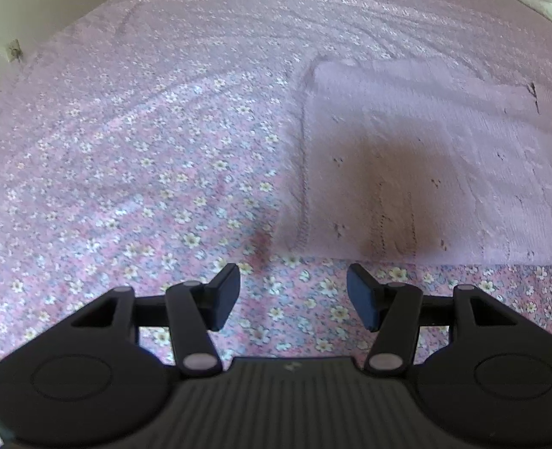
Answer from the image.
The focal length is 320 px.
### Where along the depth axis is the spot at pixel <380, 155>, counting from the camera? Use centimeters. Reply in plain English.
The estimated depth of the spot at pixel <380, 155> from the camera is 24.4 cm.

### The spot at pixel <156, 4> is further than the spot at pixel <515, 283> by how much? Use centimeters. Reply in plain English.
From the camera, the spot at pixel <156, 4> is more distant than the spot at pixel <515, 283> by 29.5 cm.

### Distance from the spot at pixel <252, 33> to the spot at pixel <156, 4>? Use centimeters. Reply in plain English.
From the spot at pixel <156, 4> to the spot at pixel <252, 33> it is 28.3 cm.

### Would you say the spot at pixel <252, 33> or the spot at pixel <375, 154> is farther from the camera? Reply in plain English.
Between the spot at pixel <252, 33> and the spot at pixel <375, 154>, the more distant from the lens is the spot at pixel <252, 33>.

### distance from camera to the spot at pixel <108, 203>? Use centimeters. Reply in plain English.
The spot at pixel <108, 203> lies at roughly 23.3 cm from the camera.

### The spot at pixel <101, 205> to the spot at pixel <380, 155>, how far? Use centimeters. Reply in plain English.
The 3D distance between the spot at pixel <101, 205> and the spot at pixel <380, 155> comes to 23.1 cm.

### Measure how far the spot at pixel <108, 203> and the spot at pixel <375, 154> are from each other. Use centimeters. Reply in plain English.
The distance from the spot at pixel <108, 203> to the spot at pixel <375, 154> is 22.2 cm.

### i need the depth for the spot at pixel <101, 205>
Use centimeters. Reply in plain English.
The camera's distance to the spot at pixel <101, 205> comes out to 23.2 cm.

